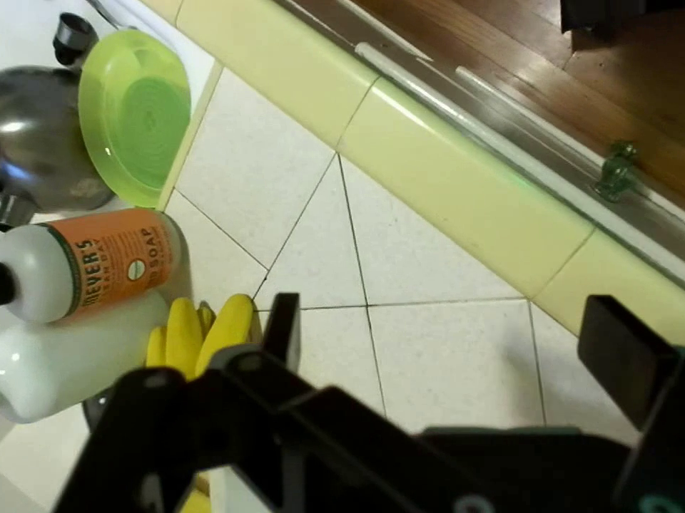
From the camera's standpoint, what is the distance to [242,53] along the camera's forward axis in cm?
36.3

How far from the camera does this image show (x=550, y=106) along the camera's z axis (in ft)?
3.60

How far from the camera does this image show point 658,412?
0.09 metres

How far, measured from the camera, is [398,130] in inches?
12.65

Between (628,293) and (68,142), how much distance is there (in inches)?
23.21

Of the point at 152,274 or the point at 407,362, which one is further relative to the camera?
the point at 152,274

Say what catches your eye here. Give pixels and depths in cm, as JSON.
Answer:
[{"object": "yellow gloves", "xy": [185, 342], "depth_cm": 40.1}, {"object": "pump bottle", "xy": [32, 270], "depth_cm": 32.7}]

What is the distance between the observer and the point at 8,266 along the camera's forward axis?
329 mm

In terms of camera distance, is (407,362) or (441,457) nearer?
(441,457)

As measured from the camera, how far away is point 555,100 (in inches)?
42.99

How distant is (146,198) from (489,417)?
439 millimetres

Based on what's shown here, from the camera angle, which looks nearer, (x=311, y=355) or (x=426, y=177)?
(x=426, y=177)

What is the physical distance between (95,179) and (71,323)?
31.8 cm

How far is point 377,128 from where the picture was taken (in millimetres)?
327

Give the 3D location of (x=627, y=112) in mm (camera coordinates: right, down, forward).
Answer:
(563, -284, 1039)

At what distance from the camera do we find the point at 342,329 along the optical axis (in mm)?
376

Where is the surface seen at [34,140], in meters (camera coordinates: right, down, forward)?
(-0.342, -0.130, 0.581)

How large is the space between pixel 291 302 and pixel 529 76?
111.0 cm
